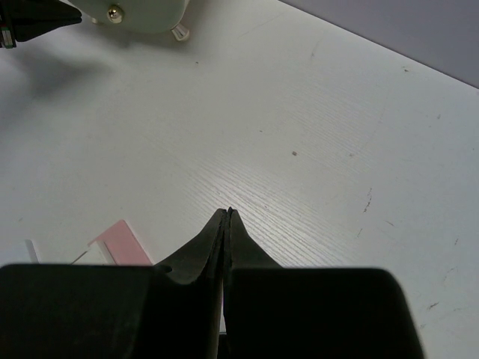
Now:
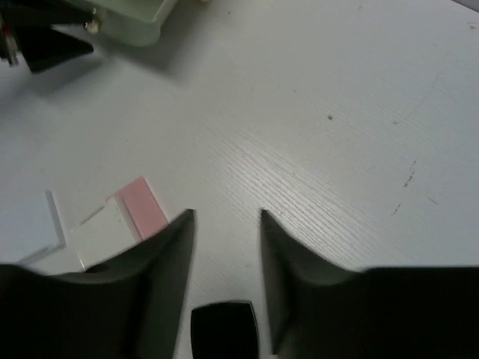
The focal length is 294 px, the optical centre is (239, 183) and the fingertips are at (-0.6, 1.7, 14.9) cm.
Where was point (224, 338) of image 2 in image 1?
out of view
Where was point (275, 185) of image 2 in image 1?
[249, 218]
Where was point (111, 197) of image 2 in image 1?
[94, 242]
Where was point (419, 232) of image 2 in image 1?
[381, 252]
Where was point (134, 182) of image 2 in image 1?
[115, 225]
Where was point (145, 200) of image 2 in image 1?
[127, 243]
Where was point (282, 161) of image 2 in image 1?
[254, 196]
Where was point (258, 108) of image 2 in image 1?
[229, 148]
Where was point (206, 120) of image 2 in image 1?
[181, 161]
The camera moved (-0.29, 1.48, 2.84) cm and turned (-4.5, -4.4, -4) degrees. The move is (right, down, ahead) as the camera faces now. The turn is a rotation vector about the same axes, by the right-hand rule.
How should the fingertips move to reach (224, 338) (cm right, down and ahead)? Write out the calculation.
In image 1: out of view, so can't triangulate
Depth by eye ≈ 28.8 cm
Right of the camera = (x - centre x) · depth / focal length = (224 - 239) · 28.8 / 294 = -1.5 cm
Down from the camera = (y - centre y) · depth / focal length = (338 - 183) · 28.8 / 294 = 15.2 cm
Offset = (right, down, depth) - fingertips = (-1.5, 15.2, 28.8) - (-0.6, 1.7, 14.9) = (-0.9, 13.5, 13.9) cm
Would the fingertips close on that exact spot? no
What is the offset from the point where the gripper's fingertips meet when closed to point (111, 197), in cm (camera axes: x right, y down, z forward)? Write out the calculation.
In image 1: (94, 242)
Lens distortion: small
Without the rotation = (94, 242) rotated by (4.5, 4.4, 4) degrees = (120, 208)
Shift in y = 208 - 197 = 11 px
Pixels from centre = 208 - 183 = 25 px
Depth = (focal length · move down - pixels from centre · move ahead) / shift = (294 · 1.48 - 25 · 2.84) / 11 = (435.12 - 71) / 11 = 364.12 / 11 = 33.1 cm
Right of the camera = (x - centre x) · depth / focal length = (111 - 239) · 33.1 / 294 = -14.4 cm
Down from the camera = (y - centre y) · depth / focal length = (197 - 183) · 33.1 / 294 = 1.6 cm
Offset = (right, down, depth) - fingertips = (-14.4, 1.6, 33.1) - (-0.6, 1.7, 14.9) = (-13.8, -0.1, 18.2) cm
Would the fingertips close on that exact spot? no
